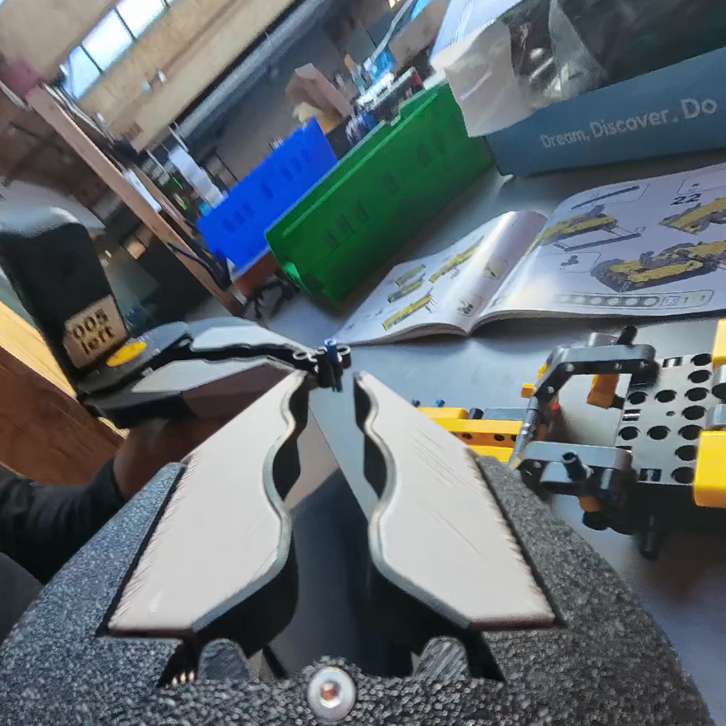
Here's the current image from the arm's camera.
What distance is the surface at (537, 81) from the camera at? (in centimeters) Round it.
36cm, roughly.
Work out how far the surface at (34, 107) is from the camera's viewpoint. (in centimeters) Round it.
439cm from the camera.
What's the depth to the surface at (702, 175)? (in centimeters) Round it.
It's roughly 28cm from the lens.
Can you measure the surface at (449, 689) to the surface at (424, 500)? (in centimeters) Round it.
~4cm
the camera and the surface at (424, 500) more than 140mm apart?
no
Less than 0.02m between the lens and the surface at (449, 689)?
no
